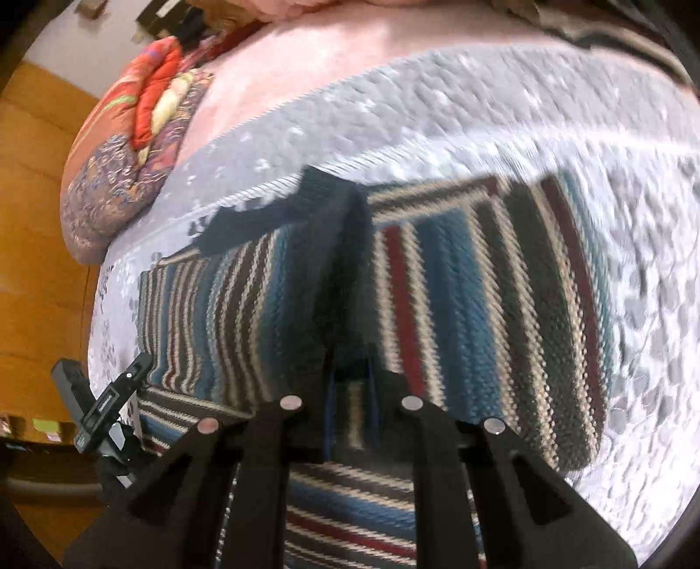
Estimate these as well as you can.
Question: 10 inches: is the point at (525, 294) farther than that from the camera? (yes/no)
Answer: No

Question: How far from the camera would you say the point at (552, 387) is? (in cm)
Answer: Around 10.2 centimeters

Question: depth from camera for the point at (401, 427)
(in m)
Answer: Around 0.070 meters

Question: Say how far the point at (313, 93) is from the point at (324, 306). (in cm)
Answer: Around 29.6 centimeters

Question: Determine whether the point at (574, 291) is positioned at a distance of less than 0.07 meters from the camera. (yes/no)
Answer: No

